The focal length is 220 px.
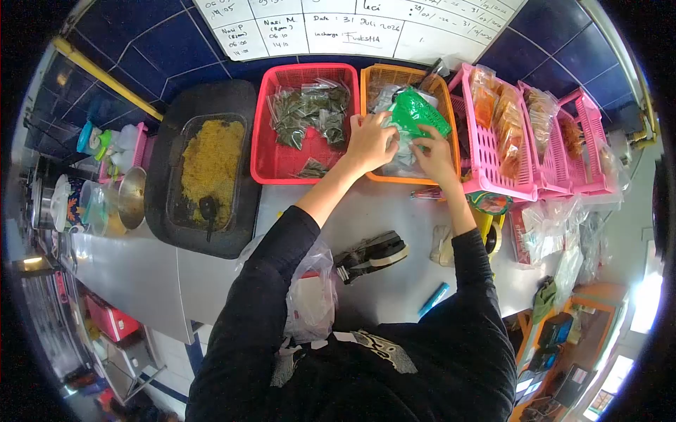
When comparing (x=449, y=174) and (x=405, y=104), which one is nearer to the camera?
(x=449, y=174)

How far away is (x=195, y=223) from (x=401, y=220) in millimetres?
512

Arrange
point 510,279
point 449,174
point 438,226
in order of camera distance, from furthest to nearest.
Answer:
point 510,279 > point 438,226 > point 449,174

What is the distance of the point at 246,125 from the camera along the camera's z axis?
1.447 ft

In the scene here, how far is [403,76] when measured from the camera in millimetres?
456

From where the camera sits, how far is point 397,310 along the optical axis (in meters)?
0.495

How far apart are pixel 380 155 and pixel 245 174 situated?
0.950 ft

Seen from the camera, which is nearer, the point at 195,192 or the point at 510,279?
the point at 195,192

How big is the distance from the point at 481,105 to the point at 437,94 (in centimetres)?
13.4

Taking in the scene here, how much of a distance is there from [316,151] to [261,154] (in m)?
0.142

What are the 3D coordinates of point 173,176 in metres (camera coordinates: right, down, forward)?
(-0.420, -0.083, 0.427)

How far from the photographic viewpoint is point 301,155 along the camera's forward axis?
20.00 inches

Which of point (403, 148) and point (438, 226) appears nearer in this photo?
point (403, 148)

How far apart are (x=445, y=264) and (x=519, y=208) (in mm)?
326

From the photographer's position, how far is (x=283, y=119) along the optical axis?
47.9cm

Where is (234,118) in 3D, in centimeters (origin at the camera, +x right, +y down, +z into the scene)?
(-25.0, -21.8, 44.2)

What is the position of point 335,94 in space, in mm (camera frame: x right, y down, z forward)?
(-9, -296, 501)

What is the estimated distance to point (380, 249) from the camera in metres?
0.434

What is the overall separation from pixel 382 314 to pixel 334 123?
0.483 m

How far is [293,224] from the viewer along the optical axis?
30.6 centimetres

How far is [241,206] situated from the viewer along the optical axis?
46.0 cm

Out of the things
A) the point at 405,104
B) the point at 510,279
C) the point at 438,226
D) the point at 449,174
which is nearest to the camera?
the point at 449,174

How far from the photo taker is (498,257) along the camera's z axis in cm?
55.0
